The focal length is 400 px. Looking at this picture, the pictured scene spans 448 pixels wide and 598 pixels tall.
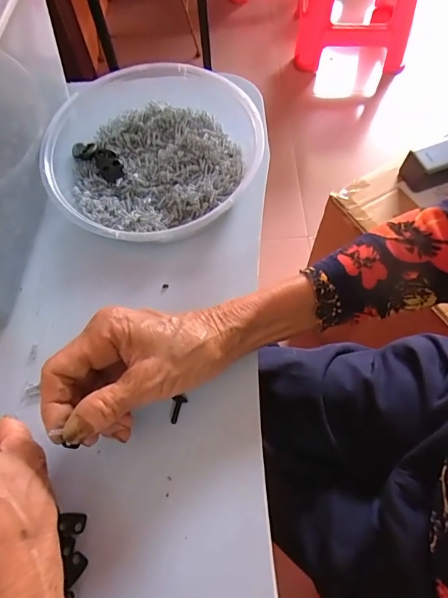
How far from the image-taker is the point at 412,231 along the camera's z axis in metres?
0.284

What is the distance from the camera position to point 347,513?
397 millimetres

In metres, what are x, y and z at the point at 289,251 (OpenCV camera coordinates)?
(0.192, -0.138, 1.163)

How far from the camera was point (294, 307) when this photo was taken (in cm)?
27.8

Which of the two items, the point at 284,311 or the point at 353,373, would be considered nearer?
the point at 284,311

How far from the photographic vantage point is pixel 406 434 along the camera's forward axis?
39.0 cm

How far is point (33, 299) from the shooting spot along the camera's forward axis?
0.336 m

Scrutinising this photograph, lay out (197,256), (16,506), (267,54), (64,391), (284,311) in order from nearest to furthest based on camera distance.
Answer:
(16,506), (64,391), (284,311), (197,256), (267,54)

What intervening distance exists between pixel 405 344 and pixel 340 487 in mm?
169

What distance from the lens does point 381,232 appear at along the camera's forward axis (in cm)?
28.9

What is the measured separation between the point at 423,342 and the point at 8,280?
0.418m

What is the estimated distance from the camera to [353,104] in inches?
57.99

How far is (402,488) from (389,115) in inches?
62.81

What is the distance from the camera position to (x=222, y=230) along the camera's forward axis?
34.4cm

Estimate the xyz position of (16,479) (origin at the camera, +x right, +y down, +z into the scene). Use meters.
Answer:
(-0.113, 0.099, 0.217)

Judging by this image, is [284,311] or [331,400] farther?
[331,400]

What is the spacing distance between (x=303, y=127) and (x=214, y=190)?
1.353 meters

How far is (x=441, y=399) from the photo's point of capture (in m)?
0.384

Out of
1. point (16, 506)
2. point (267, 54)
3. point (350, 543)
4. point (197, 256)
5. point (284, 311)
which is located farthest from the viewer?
point (267, 54)

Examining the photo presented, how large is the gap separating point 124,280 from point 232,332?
4.93 inches

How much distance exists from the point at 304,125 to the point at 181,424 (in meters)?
1.489

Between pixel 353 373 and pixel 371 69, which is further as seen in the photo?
pixel 371 69

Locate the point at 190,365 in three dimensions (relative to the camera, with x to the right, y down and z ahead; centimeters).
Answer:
(-2.0, 4.1, 24.4)
